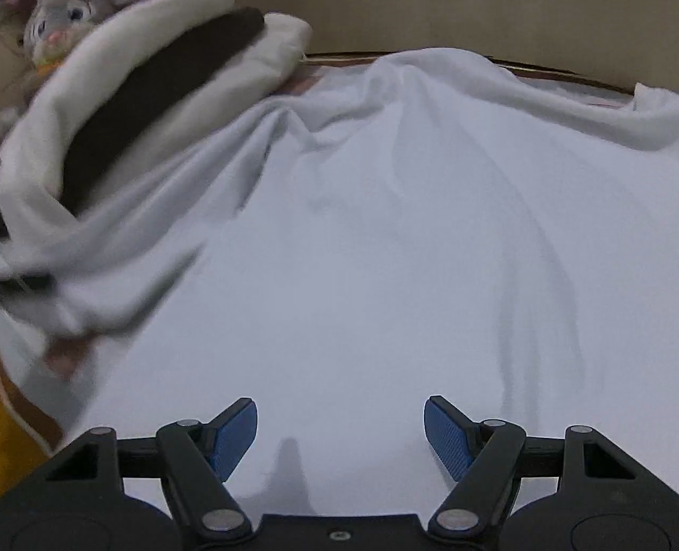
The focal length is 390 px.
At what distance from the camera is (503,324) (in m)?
0.191

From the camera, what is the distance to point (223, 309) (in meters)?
0.249

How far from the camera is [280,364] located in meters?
0.212

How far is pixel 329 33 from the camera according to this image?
1.602 ft

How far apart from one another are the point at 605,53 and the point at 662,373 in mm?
371

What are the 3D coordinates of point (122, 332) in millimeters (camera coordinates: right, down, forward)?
(-168, 41, 267)

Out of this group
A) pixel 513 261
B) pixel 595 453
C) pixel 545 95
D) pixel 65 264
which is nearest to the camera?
pixel 595 453

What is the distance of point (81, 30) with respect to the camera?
0.527m

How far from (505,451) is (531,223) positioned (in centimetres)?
18.9

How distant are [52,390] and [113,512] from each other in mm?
298

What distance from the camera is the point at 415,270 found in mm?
228

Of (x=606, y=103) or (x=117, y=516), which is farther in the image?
(x=606, y=103)

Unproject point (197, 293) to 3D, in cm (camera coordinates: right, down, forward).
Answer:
(-10.1, 1.2, 26.5)

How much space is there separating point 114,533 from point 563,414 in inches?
7.11

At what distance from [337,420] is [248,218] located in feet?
0.591

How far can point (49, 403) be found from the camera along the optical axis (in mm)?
248

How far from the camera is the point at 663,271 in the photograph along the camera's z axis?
17.9 centimetres

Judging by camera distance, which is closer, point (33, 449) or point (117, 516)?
point (117, 516)

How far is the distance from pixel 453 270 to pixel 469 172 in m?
0.093

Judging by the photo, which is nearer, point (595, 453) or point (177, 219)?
point (595, 453)

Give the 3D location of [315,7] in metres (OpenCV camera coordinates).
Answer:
(-0.034, -0.381, 0.460)

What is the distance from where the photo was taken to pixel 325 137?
0.352m

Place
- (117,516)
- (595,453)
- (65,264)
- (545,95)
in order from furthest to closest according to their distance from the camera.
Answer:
(545,95)
(65,264)
(595,453)
(117,516)
